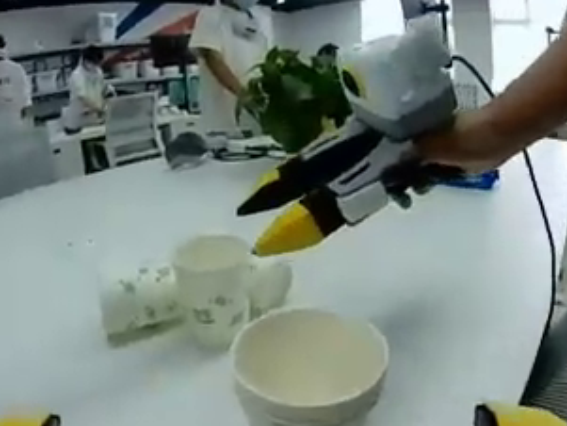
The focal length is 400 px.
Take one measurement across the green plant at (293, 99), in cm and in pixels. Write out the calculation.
Real size ≈ 21.0 cm
Edge pixels: (264, 131), (325, 66)
Apparent size = √((325 − 264)² + (131 − 66)²) = 89 px
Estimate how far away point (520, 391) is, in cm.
24.8
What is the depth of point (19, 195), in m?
1.010
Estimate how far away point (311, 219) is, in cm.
25.1
